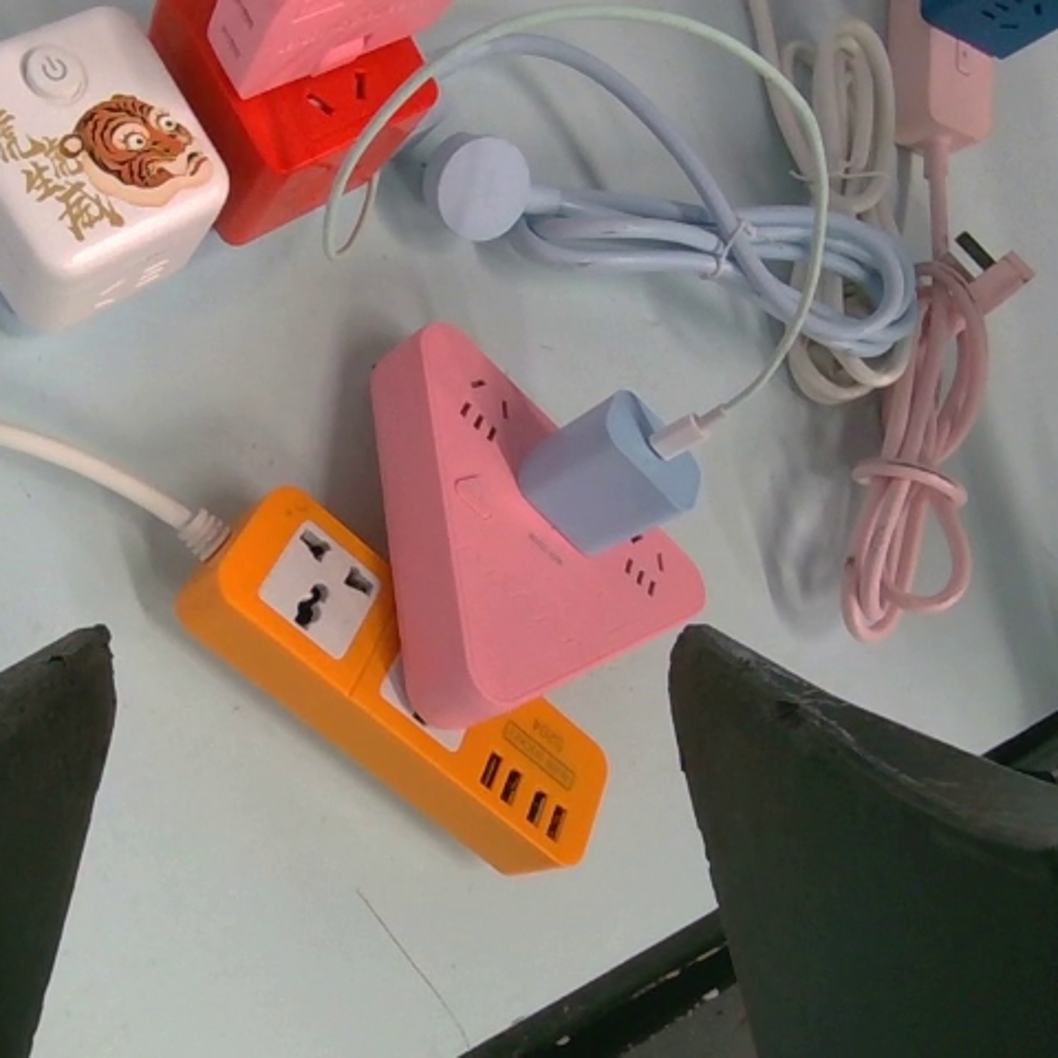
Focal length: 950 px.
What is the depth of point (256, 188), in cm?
25.9
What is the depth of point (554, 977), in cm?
36.1
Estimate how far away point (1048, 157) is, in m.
0.516
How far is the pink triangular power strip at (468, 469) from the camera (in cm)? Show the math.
Actual size: about 12.5 cm
Edge pixels: (403, 342), (575, 675)
Apparent size = sqrt((575 - 403)^2 + (675 - 342)^2) = 375 px
Depth = focal length * actual size / apparent size = 950 * 12.5 / 375 = 31.7 cm
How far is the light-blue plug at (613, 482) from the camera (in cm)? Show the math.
Actual size: about 4.3 cm
Edge pixels: (575, 422), (644, 531)
Apparent size = sqrt((644 - 575)^2 + (531 - 422)^2) = 129 px
Depth = focal length * actual size / apparent size = 950 * 4.3 / 129 = 31.7 cm
